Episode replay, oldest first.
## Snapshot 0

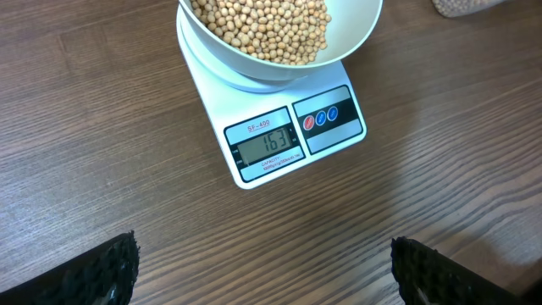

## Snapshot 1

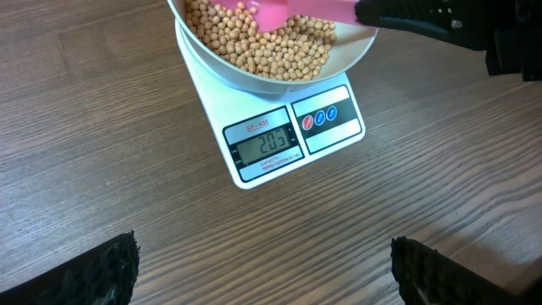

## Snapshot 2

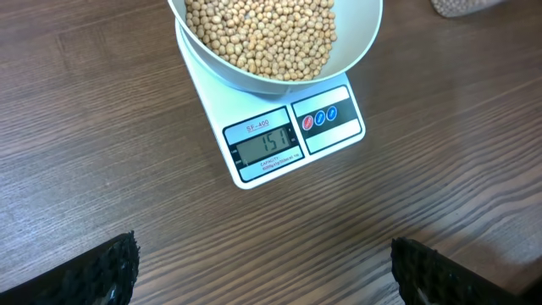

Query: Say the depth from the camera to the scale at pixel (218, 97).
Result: 254 millimeters
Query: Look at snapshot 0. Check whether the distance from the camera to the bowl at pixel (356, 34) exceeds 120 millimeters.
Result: yes
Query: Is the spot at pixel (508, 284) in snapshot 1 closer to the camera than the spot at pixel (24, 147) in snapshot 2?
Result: no
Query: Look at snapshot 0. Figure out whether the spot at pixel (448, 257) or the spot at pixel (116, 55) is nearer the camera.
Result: the spot at pixel (116, 55)
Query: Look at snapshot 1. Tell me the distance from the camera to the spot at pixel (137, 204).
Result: 246 millimeters
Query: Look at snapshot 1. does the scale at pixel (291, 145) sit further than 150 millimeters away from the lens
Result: yes
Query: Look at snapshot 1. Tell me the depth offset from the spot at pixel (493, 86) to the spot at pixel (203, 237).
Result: -114 millimeters
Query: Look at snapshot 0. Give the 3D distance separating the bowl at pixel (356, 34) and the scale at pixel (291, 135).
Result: 105 millimeters
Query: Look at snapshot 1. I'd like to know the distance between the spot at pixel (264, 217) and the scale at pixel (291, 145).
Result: 76 millimeters
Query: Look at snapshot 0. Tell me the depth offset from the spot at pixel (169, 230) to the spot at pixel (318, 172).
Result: 41 millimeters
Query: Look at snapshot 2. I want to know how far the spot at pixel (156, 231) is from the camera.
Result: 246 millimeters
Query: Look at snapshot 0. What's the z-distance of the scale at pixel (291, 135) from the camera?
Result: 271 millimeters
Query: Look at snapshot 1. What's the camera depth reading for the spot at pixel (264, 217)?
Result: 271 millimeters
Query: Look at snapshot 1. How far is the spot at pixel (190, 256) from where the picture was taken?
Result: 250 millimeters
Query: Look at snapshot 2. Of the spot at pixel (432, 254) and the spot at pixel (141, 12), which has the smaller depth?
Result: the spot at pixel (432, 254)
